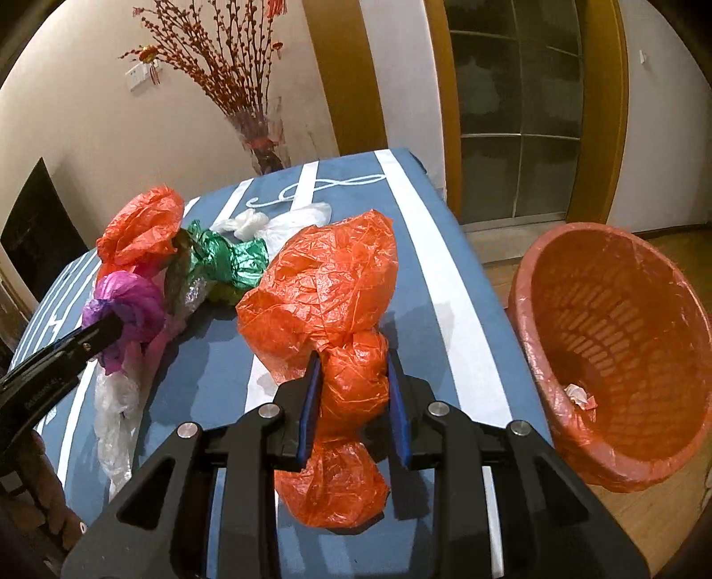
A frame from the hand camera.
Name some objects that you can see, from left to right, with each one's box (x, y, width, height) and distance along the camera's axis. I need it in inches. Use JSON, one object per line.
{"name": "white plastic bag", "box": [210, 208, 59, 34], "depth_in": 11.0}
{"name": "white plastic bag", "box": [254, 202, 78, 59], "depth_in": 10.8}

